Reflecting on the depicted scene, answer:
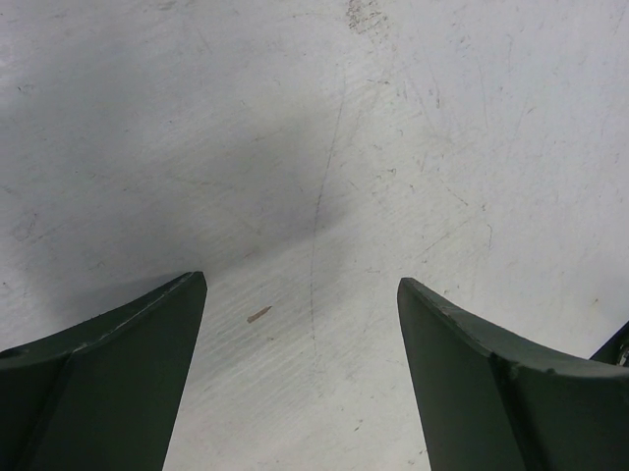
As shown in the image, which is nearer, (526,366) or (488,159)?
(526,366)

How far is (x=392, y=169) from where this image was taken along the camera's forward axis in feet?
0.59

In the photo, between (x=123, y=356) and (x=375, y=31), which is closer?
(x=123, y=356)

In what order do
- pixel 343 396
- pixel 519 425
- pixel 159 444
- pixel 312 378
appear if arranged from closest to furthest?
pixel 519 425 → pixel 159 444 → pixel 312 378 → pixel 343 396

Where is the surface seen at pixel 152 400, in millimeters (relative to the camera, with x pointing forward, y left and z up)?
(104, 43, -44)

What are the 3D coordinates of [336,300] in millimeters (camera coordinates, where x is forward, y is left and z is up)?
(196, -12, -31)

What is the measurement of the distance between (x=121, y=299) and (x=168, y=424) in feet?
0.16

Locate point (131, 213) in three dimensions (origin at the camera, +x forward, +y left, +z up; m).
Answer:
(0.129, 0.061, 0.009)

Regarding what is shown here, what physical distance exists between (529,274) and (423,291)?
0.698 ft

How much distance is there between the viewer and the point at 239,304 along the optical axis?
0.17 m

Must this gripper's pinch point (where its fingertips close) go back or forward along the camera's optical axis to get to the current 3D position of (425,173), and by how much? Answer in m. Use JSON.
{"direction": "forward", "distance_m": 0.042}

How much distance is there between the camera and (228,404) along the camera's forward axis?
186 mm

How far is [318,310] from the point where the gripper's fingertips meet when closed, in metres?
0.05

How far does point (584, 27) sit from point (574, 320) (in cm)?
27.9

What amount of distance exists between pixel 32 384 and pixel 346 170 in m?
0.13

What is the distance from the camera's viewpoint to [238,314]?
168 millimetres

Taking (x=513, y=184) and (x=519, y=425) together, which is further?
(x=513, y=184)

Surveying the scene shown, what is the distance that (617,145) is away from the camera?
0.28m

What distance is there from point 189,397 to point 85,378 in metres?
0.11

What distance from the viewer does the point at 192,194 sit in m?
0.14

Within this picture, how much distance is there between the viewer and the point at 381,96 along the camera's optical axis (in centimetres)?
16.1

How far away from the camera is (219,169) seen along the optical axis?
138 millimetres

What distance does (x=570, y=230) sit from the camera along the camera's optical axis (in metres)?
0.30

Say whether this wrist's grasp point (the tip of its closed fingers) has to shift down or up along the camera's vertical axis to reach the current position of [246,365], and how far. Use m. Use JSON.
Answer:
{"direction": "down", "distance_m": 0.042}

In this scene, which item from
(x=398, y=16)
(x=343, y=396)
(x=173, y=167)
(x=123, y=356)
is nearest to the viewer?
(x=123, y=356)

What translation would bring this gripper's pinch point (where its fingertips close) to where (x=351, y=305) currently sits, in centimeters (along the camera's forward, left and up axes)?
(5.3, -2.5, -1.7)

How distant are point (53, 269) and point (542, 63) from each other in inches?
9.63
